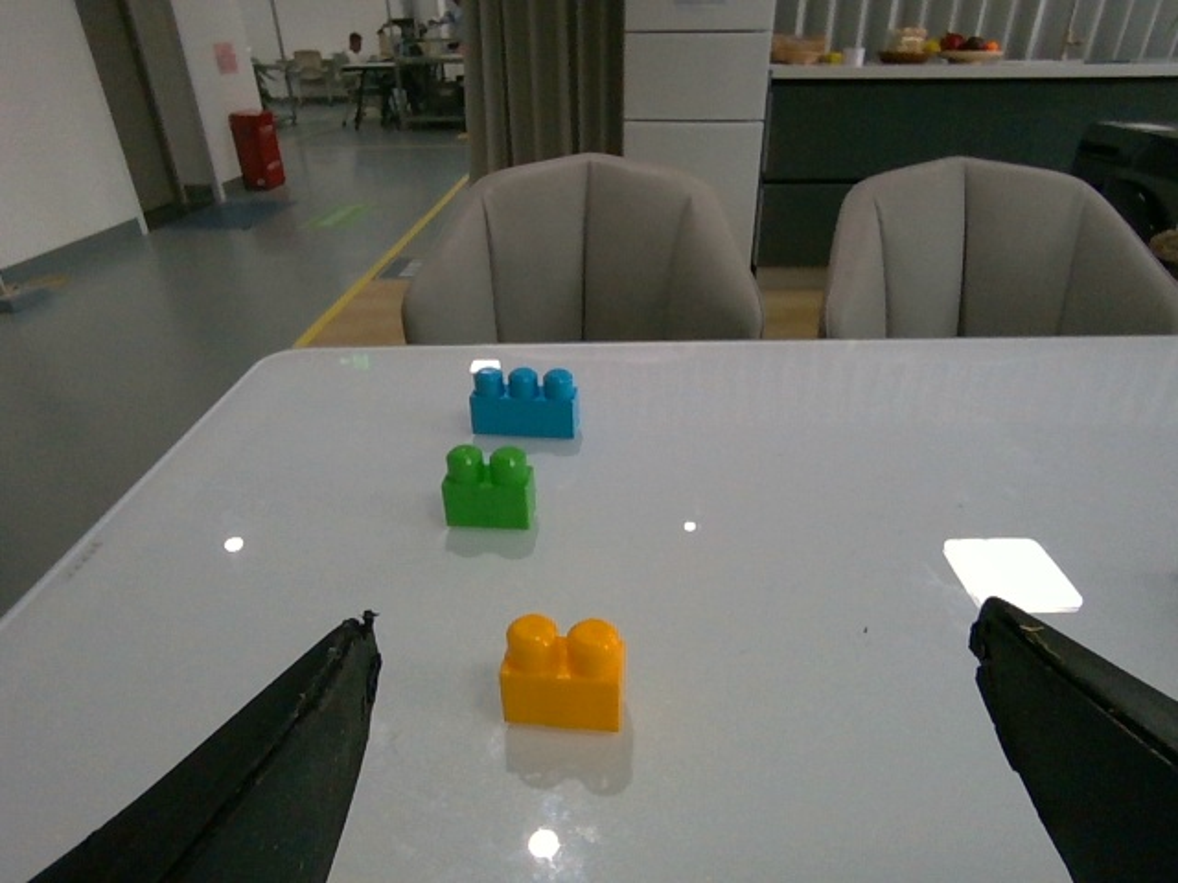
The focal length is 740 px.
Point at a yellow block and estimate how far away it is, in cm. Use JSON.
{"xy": [564, 674], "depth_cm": 37.7}
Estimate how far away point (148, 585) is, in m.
0.512
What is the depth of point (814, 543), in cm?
54.0
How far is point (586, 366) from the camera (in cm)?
82.7
